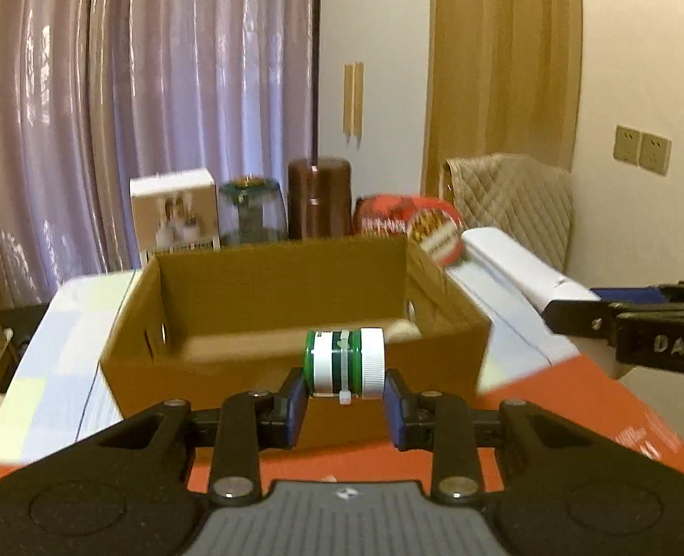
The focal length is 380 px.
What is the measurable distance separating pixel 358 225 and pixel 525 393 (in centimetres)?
41.7

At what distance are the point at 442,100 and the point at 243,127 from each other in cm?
87.0

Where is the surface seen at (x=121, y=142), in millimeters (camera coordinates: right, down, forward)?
(-817, -504, 1194)

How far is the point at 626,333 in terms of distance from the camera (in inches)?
5.25

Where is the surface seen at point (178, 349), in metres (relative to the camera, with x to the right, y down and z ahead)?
(-0.216, 0.094, 0.471)

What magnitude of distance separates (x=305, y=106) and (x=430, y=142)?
0.815m

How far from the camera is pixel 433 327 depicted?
1.435ft

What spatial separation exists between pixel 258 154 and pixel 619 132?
122.4 cm

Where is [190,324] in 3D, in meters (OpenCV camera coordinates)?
(-0.202, 0.061, 0.485)

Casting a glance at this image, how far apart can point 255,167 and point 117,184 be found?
21.39 inches

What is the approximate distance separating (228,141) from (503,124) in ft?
3.256

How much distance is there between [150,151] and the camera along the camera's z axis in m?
1.270

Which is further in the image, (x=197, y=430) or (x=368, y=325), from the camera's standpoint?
(x=368, y=325)

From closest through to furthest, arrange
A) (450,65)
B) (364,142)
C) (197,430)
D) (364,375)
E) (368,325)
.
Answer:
1. (197,430)
2. (364,375)
3. (368,325)
4. (450,65)
5. (364,142)

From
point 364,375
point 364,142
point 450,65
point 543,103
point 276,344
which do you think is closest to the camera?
point 364,375

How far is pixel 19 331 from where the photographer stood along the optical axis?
3.681ft

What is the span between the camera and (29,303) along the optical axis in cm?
130.7

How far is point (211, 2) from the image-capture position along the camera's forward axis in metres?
1.093

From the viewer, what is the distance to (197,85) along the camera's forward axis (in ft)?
3.982

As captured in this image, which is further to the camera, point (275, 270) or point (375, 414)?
point (275, 270)

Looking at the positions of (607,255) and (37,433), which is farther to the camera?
(607,255)

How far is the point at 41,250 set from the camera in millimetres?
1248

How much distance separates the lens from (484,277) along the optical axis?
67.8 centimetres
